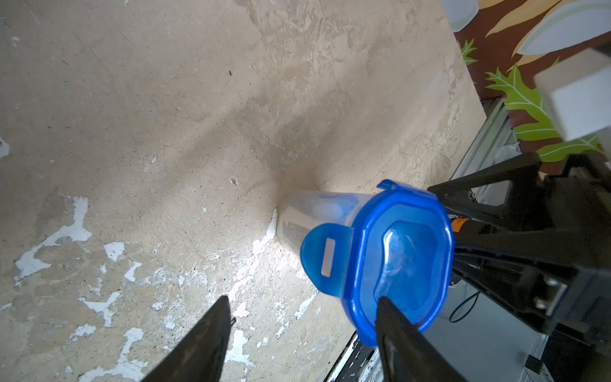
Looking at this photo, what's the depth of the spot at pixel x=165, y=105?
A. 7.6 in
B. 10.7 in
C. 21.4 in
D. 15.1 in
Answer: A
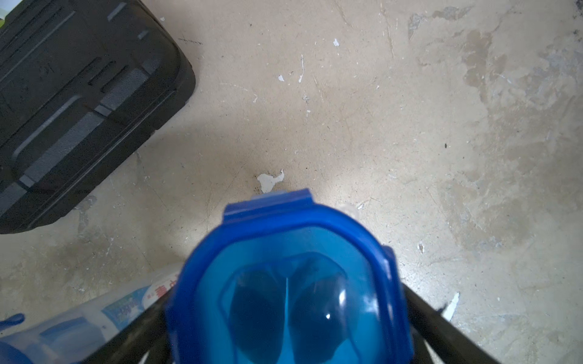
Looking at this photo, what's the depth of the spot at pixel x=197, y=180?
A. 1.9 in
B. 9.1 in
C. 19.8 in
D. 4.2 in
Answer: B
